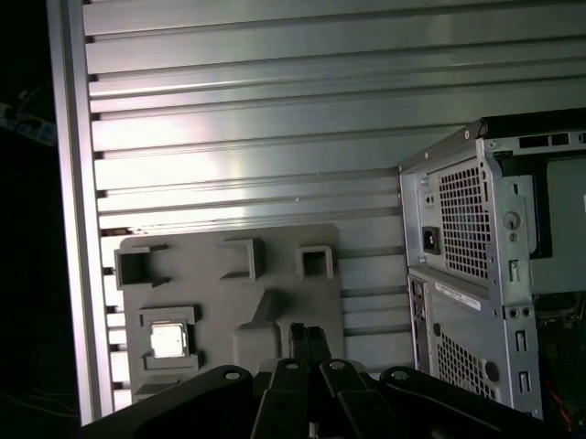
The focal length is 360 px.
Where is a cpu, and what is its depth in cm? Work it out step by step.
Position in the image: (169, 341)
Edges: (150, 340), (187, 340)
Size in pixels = 187 − 150 = 37 px
Physical size ≈ 3.6 cm
Depth = focal length × physical size ÷ size in pixels = 360 × 3.6 ÷ 37 = 35.0 cm
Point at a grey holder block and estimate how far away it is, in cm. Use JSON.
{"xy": [230, 303], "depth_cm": 36.2}
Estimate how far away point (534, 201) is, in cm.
19.3
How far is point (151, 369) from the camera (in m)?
0.355
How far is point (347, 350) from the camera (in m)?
0.366
